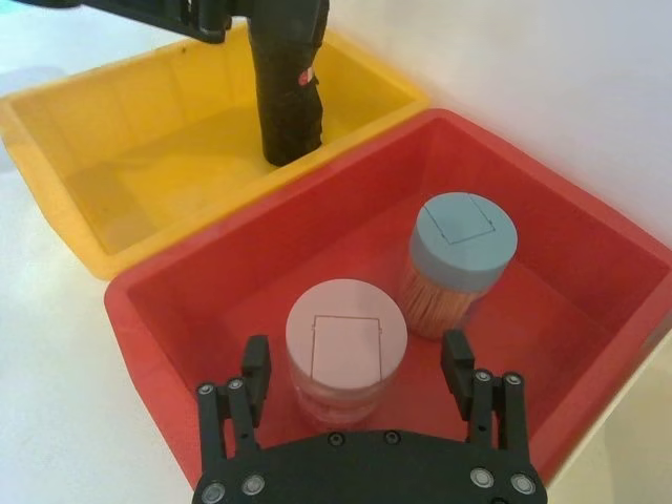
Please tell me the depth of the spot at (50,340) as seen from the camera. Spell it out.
Ten inches.

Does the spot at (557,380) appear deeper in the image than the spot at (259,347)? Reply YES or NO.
YES.

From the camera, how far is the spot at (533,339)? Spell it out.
Eleven inches.

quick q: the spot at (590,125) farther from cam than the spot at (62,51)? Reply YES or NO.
NO.

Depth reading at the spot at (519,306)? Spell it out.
Eleven inches.

